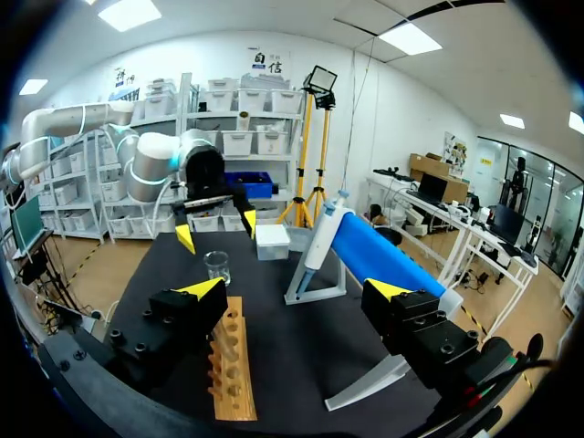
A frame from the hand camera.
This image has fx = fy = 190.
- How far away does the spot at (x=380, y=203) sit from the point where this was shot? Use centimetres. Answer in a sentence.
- Along the camera's viewing axis, the spot at (x=380, y=203) is 286.8 centimetres out.
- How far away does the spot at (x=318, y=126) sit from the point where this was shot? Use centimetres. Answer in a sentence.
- Along the camera's viewing axis, the spot at (x=318, y=126) is 223.4 centimetres out.
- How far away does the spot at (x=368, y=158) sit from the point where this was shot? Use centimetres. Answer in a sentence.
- Along the camera's viewing axis, the spot at (x=368, y=158) is 262.3 centimetres out.
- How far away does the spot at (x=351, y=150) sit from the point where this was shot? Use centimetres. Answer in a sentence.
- Along the camera's viewing axis, the spot at (x=351, y=150) is 250.7 centimetres out.
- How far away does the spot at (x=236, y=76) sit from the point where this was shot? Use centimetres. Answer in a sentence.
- Along the camera's viewing axis, the spot at (x=236, y=76) is 178.6 centimetres out.
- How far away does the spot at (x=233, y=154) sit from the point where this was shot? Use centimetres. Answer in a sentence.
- Along the camera's viewing axis, the spot at (x=233, y=154) is 165.2 centimetres out.
